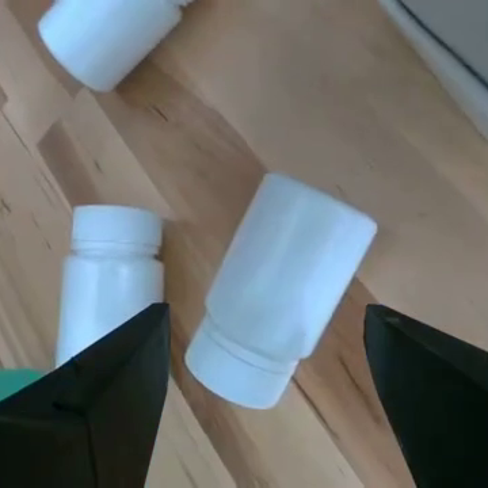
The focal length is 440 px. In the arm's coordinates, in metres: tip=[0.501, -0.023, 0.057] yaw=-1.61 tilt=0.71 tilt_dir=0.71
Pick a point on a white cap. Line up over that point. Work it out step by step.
White cap: pixel (241, 374)
Going straight down, the gripper lands at: (314, 316)
Gap right in the picture ≈ -0.022 m
Gap up in the picture ≈ -0.019 m
Picture right, in the arm's axes = (cos(yaw), sin(yaw)) = (cos(-1.61), sin(-1.61)) = (-0.039, -0.999)
Picture up, in the arm's axes = (-sin(yaw), cos(yaw)) = (0.999, -0.039)
Move = gap right × picture right + gap up × picture up = -0.022 × (-0.039, -0.999) + (-0.019) × (0.999, -0.039) = (-0.018, 0.023) m
New position = tip + move = (0.501, -0.023) + (-0.018, 0.023) = (0.483, 0.000) m
Length of the move = √((-0.018)² + 0.023²) = 0.029 m
Lined up before moving (within 0.02 m)? 0.029 ≥ 0.02, so no
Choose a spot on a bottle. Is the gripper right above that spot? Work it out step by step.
Bottle: pixel (111, 271)
Going straight down, the gripper lands at: (314, 316)
Gap right in the picture ≈ -0.074 m
Gap up in the picture ≈ 0.015 m
Picture right, in the arm's axes = (cos(yaw), sin(yaw)) = (cos(-1.61), sin(-1.61)) = (-0.039, -0.999)
Picture up, in the arm's axes = (-sin(yaw), cos(yaw)) = (0.999, -0.039)
Move = gap right × picture right + gap up × picture up = -0.074 × (-0.039, -0.999) + 0.015 × (0.999, -0.039) = (0.018, 0.073) m
New position = tip + move = (0.501, -0.023) + (0.018, 0.073) = (0.519, 0.050) m
Length of the move = √(0.018² + 0.073²) = 0.075 m
Lined up (within 0.02 m)? 0.075 ≥ 0.02, so no
